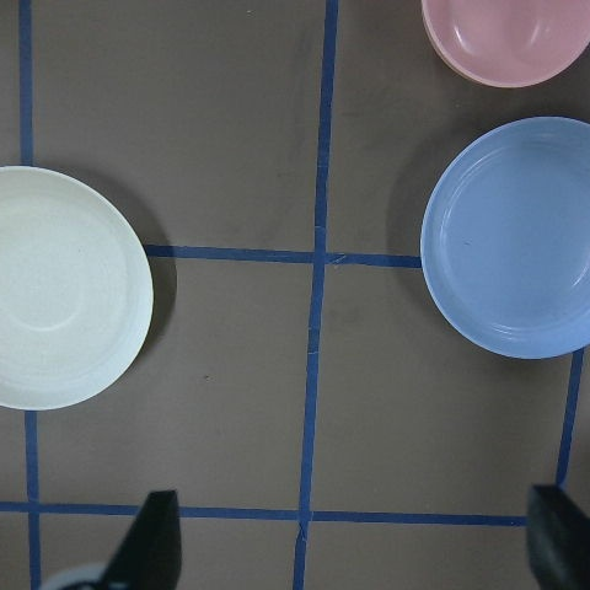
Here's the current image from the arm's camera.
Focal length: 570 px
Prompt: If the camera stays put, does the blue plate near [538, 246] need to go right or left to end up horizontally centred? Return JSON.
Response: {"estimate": "left"}

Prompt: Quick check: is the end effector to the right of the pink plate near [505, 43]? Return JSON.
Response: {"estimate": false}

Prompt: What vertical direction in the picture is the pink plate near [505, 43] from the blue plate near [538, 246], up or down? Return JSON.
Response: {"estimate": "up"}

